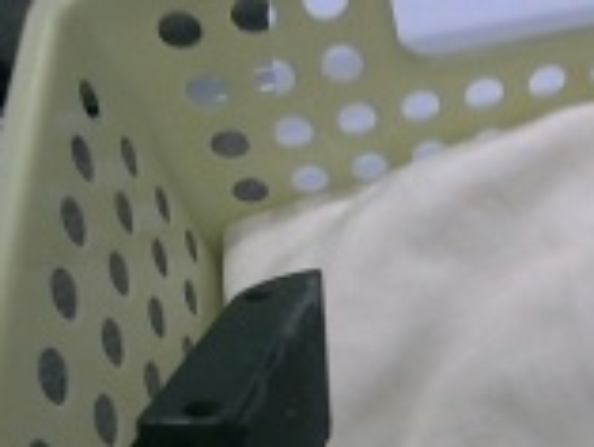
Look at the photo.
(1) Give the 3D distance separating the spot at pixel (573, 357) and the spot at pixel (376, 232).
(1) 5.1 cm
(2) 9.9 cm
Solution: (1)
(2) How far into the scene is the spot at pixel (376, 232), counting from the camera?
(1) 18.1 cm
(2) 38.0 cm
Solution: (1)
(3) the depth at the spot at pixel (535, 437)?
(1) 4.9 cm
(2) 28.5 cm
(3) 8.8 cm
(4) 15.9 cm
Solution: (4)
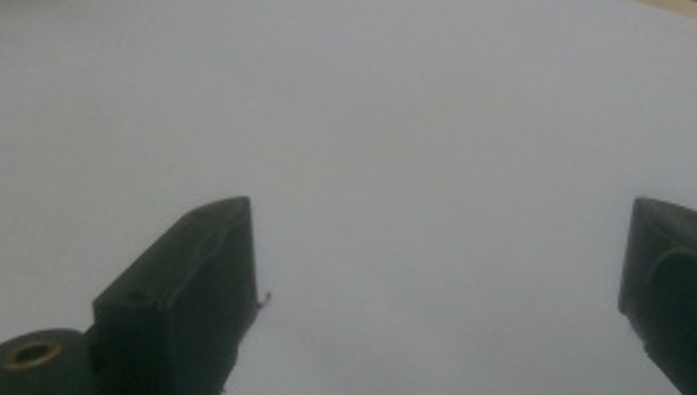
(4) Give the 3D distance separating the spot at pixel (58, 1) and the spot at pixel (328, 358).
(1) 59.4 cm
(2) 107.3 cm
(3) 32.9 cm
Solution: (3)
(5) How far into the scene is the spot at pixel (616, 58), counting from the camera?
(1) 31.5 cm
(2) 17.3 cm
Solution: (1)
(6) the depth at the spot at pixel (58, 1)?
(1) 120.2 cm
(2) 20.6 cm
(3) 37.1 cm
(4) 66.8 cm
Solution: (3)
